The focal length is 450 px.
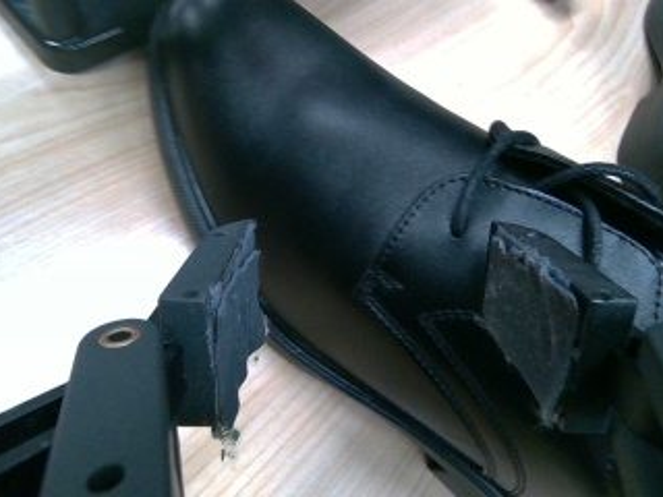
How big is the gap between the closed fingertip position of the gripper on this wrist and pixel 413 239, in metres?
0.02

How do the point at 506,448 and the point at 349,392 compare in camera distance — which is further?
the point at 349,392

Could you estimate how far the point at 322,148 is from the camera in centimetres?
14.4

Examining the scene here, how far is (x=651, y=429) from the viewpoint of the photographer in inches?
2.47

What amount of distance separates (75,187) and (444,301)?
0.14 m

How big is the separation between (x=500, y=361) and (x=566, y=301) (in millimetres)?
34

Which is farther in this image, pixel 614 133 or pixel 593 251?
pixel 614 133

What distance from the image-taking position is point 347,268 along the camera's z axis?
0.446 feet

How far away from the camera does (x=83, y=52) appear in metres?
0.18

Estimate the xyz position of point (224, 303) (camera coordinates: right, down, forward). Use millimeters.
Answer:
(-18, 9, 77)

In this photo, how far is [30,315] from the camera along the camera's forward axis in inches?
5.94

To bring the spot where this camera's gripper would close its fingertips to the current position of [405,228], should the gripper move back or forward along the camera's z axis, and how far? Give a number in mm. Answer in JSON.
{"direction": "forward", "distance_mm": 18}

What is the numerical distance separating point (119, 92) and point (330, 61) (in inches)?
3.72

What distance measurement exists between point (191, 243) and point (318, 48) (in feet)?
0.29

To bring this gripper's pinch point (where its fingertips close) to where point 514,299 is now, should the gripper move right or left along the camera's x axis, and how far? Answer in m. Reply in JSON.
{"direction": "right", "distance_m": 0.027}

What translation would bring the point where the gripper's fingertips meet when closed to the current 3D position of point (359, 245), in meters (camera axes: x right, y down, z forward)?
(-0.001, -0.003, 0.022)

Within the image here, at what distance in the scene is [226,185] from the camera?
15.6 cm

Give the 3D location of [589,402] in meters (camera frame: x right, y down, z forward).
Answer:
(0.042, 0.025, 0.073)

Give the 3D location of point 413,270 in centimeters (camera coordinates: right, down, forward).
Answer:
(2.3, 0.6, 12.8)

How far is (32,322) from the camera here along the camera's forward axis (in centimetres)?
15.1

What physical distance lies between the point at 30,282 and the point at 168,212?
5.4 cm

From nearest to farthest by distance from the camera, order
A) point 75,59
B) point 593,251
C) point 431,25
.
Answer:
point 593,251, point 75,59, point 431,25

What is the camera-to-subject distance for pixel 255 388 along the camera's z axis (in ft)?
0.55

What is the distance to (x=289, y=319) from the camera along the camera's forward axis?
16.0 centimetres

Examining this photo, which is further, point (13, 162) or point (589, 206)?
point (13, 162)

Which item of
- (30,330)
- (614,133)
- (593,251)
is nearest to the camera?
(593,251)
